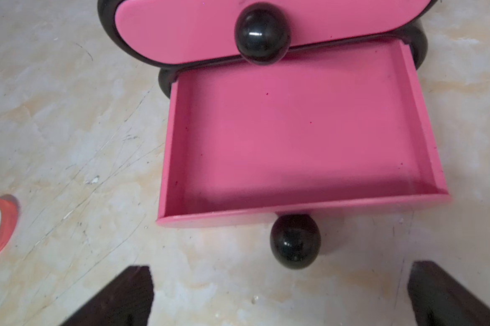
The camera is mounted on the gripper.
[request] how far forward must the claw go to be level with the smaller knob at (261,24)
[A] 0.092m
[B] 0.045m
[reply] [A]
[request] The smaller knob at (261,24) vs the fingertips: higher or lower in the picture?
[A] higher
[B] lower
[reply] [A]
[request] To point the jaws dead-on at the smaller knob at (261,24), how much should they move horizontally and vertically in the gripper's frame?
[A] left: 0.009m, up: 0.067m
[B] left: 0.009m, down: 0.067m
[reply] [A]
